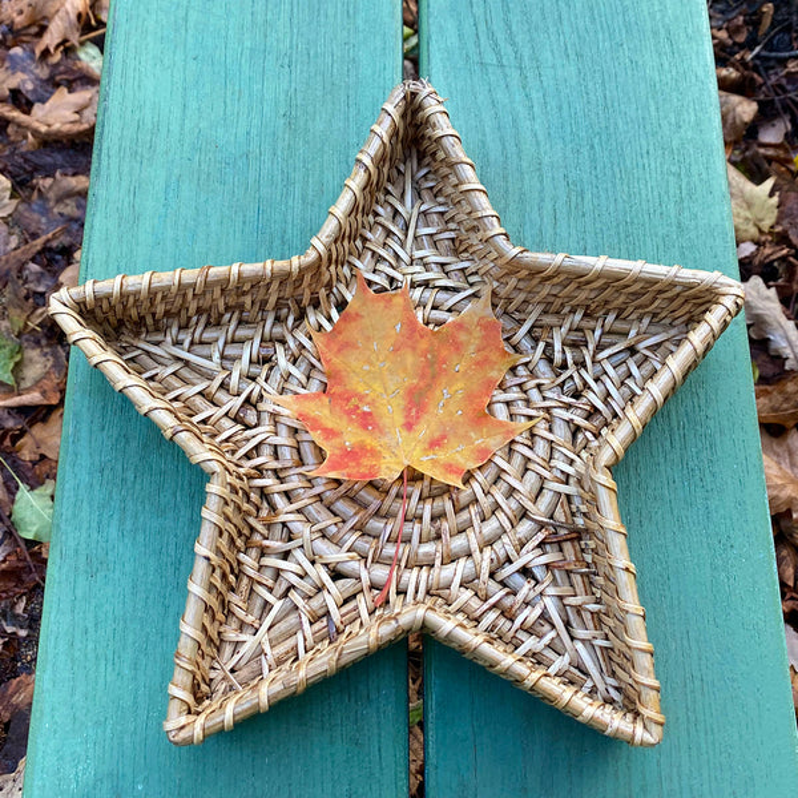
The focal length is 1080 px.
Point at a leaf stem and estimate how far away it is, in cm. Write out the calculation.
Pixel: (398, 543)
Opposite edges: (382, 603), (406, 466)
Apparent span = sqrt((406 - 382)^2 + (603 - 466)^2) = 139 px
Actual span ≈ 5.9 cm
Depth = focal length * actual span / apparent span = 1080 * 5.9 / 139 = 45.8 cm
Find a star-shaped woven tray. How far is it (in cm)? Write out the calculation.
Pixel: (455, 545)
Opposite edges: (51, 311), (625, 535)
Apparent span = sqrt((625 - 51)^2 + (535 - 311)^2) = 616 px
Actual span ≈ 27.2 cm
Depth = focal length * actual span / apparent span = 1080 * 27.2 / 616 = 47.7 cm
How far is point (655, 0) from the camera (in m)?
0.59
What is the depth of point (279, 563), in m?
0.47
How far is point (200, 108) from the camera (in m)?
0.56
